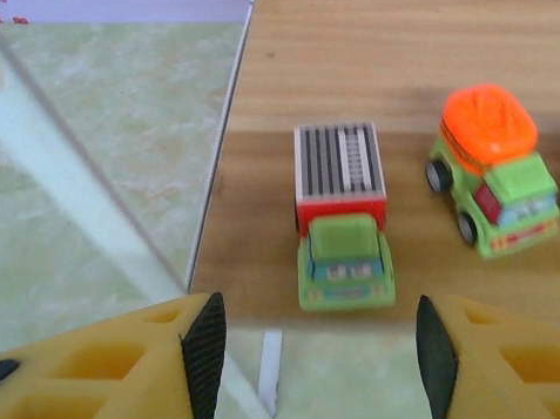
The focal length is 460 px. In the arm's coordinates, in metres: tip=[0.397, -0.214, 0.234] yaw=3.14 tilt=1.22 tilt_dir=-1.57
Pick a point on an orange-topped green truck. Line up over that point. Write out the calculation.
Orange-topped green truck: pixel (485, 162)
Spot straight below the gripper: (325, 364)
Gap right in the image: about 0.051 m
Gap up in the image: about 0.051 m
Image right, in the arm's axes = (cos(yaw), sin(yaw)) = (cos(3.14), sin(3.14)) = (-1.000, 0.002)
Image up, in the arm's axes = (-sin(yaw), cos(yaw)) = (-0.002, -1.000)
Move = gap right * image right + gap up * image up = 0.051 * (-1.000, 0.002) + 0.051 * (-0.002, -1.000) = (-0.051, -0.051) m
Goal = tip + move = (0.397, -0.214) + (-0.051, -0.051) = (0.346, -0.265) m
Length of the move = sqrt((-0.051)^2 + (-0.051)^2) = 0.072 m
Lined up before the move (within 0.02 m)? 0.072 >= 0.02, so no
